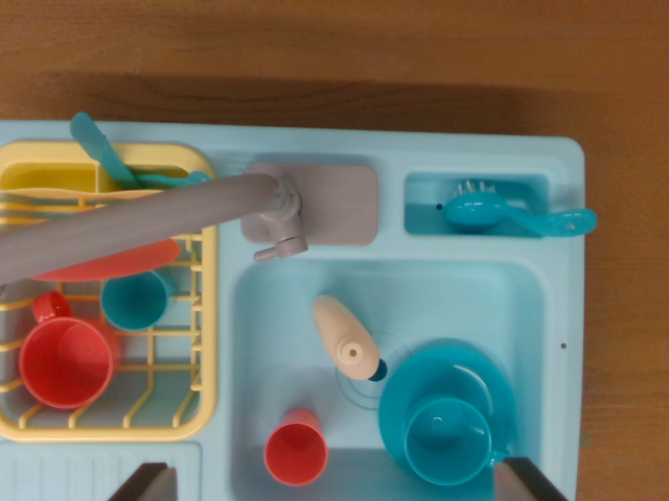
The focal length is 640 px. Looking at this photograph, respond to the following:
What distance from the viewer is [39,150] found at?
38.8cm

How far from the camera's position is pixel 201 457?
1.350 ft

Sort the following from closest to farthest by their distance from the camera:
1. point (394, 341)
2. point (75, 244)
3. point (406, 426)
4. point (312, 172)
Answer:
point (75, 244)
point (312, 172)
point (406, 426)
point (394, 341)

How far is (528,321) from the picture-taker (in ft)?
1.423

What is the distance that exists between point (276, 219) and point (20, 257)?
0.492 ft

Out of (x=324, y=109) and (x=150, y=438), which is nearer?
(x=150, y=438)

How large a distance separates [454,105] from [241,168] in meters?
0.197

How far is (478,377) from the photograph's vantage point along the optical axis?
0.453 meters

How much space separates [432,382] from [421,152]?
162mm

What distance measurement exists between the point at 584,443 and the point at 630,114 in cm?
26.3

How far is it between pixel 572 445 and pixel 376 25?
1.102 ft

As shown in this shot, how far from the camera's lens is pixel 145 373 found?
461mm

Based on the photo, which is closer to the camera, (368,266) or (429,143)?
(429,143)

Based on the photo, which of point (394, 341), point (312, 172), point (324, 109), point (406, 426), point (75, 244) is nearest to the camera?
point (75, 244)

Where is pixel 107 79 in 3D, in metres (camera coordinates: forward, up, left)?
(0.497, 0.138, 0.178)

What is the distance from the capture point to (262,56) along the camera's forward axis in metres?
0.499

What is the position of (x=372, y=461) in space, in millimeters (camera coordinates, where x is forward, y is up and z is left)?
(457, -145, -25)

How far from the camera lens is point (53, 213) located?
0.442m

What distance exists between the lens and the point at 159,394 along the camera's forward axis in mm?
455

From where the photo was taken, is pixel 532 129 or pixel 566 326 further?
pixel 532 129

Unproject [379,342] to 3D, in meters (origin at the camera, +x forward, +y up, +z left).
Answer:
(0.468, -0.062, -0.031)

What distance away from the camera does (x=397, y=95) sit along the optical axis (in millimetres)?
506

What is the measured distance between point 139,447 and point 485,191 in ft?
0.905
